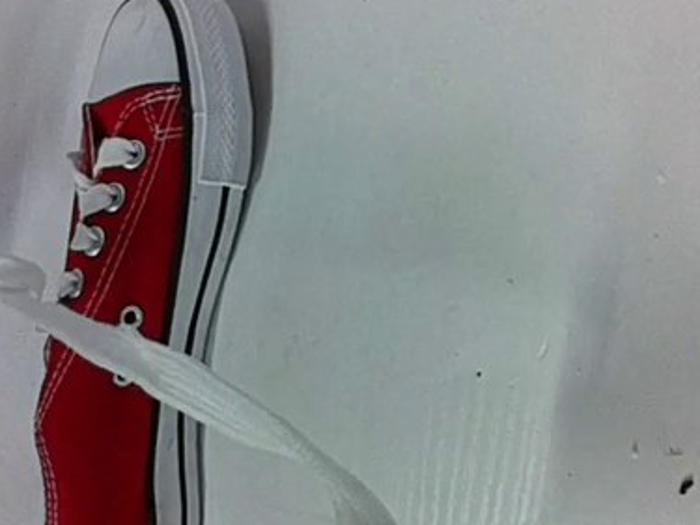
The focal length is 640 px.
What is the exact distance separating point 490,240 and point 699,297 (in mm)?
61

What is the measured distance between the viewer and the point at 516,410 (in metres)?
0.17

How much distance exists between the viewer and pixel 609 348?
15.6 centimetres

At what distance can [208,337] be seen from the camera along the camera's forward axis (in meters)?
0.24

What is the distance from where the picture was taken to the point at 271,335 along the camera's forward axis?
0.736 ft

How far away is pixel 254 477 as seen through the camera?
0.22 meters

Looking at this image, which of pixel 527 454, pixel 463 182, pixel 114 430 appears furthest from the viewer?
pixel 114 430

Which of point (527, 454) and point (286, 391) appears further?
point (286, 391)

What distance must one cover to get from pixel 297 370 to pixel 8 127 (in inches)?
11.63

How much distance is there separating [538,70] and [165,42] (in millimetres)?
126

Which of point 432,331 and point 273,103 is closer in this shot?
point 432,331

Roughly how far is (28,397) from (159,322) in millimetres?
176

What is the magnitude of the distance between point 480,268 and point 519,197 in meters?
0.02

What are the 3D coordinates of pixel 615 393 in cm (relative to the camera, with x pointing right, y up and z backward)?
(6.8, -3.3, -15.4)

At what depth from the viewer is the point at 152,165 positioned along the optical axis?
0.678 ft

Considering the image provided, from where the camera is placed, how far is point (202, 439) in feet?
0.79

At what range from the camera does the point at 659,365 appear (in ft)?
0.48

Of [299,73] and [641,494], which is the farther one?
[299,73]

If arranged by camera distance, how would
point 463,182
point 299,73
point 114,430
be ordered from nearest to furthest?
point 463,182
point 114,430
point 299,73

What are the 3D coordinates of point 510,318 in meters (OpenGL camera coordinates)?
(0.044, -0.015, -0.173)

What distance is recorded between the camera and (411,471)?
0.19 m

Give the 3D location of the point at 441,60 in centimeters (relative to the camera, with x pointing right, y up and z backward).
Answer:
(2.8, 6.4, -19.4)

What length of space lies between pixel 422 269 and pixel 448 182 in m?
0.03
